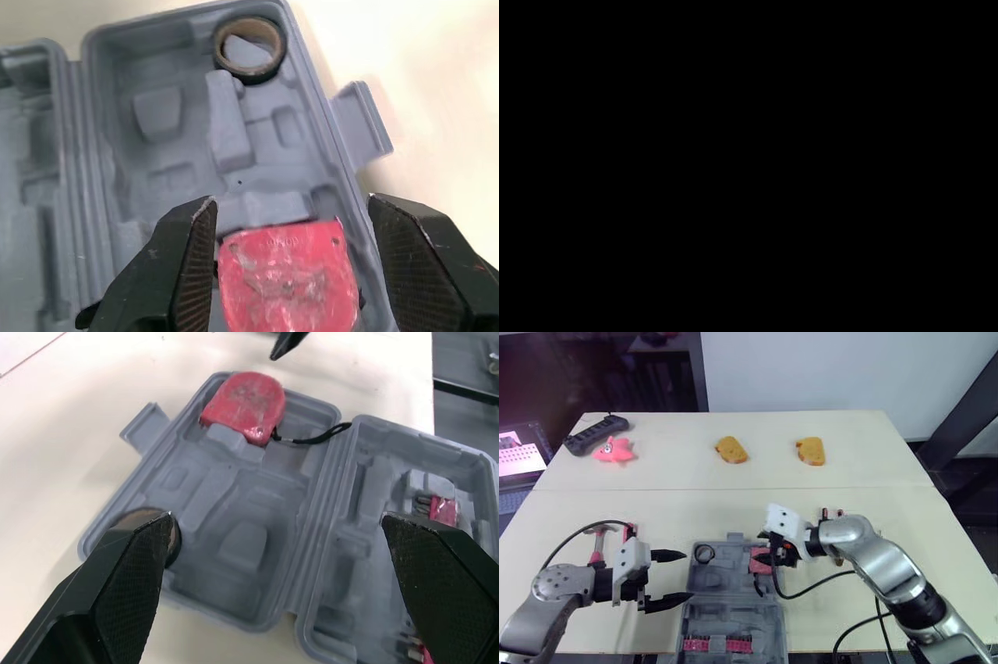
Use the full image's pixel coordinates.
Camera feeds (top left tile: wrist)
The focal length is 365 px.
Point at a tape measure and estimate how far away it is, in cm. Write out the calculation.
Location: (287, 289)
Endpoints: (222, 303), (357, 286)
Size in pixels = sqrt((357 - 222)**2 + (303 - 286)**2) = 136 px
True size ~ 5.7 cm
Depth = focal length * true size / size in pixels = 365 * 5.7 / 136 = 15.3 cm
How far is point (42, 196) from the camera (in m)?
0.18
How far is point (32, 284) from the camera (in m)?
0.16
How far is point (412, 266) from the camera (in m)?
0.07
